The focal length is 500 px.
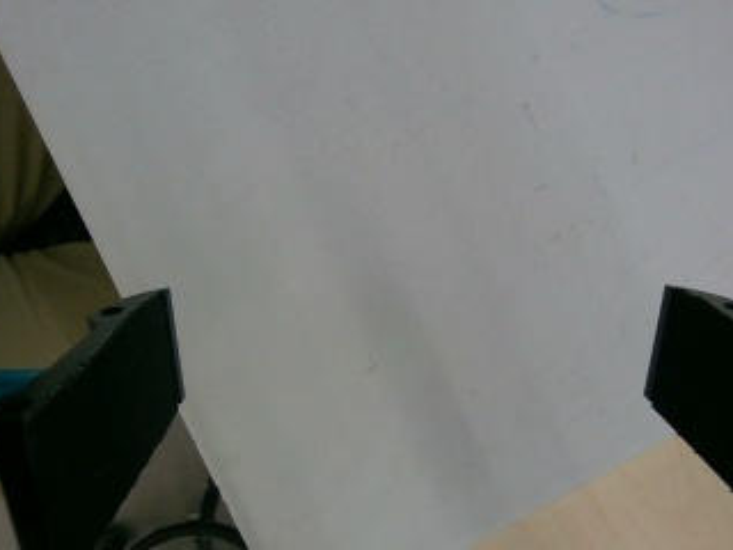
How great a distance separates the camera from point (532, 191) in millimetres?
265

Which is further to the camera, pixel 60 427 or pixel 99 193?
pixel 99 193

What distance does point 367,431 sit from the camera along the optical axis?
0.26 metres

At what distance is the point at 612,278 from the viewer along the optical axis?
0.859 ft

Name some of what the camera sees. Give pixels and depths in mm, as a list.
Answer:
- white table sheet (390,173): 266 mm

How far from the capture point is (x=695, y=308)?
0.287 feet

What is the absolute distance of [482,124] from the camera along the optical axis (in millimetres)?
267

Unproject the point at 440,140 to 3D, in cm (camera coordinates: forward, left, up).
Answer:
(26.7, -4.0, 7.2)

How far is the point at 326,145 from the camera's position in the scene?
26.7 cm

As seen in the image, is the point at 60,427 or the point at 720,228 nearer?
the point at 60,427

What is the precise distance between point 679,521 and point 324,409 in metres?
0.20

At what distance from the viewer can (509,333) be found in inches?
10.26

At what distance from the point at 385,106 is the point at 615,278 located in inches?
5.96

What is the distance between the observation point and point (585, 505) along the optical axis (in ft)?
0.89

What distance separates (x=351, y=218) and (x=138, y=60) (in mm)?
148

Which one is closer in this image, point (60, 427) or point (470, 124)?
point (60, 427)

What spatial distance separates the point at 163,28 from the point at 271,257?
14.2 cm

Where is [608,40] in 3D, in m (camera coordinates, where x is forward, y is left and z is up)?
(0.269, -0.130, 0.127)
